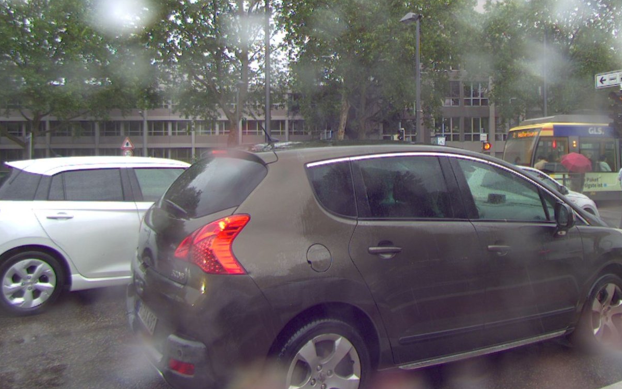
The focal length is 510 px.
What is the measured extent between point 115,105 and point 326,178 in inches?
2444

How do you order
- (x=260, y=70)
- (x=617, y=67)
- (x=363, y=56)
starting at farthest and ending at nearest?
(x=260, y=70)
(x=363, y=56)
(x=617, y=67)

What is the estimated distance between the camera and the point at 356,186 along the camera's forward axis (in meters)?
3.03

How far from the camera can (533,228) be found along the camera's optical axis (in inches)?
144

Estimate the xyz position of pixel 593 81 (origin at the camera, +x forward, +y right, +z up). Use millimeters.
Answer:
(16266, 9255, 3555)

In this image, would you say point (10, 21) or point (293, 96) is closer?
point (10, 21)

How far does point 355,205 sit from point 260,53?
3887 cm

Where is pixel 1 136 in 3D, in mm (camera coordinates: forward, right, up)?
(59349, -35431, 6455)

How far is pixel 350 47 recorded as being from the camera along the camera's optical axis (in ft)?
110

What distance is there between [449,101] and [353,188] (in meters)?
59.0

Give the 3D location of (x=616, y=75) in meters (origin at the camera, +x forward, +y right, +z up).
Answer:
(15.57, 9.62, 3.61)

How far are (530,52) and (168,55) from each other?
3009cm

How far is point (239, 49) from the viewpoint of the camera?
35.9 metres

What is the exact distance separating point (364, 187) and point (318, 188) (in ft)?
1.08

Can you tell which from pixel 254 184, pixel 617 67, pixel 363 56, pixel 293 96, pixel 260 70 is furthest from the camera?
pixel 293 96

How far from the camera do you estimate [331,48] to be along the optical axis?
108 ft

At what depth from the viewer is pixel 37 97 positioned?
48067 mm

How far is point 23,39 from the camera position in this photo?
44.1 meters

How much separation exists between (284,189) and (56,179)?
3431 mm

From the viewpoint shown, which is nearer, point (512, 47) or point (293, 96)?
point (512, 47)

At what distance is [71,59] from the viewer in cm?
4447

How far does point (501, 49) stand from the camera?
43153 millimetres

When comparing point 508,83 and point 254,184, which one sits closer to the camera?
point 254,184
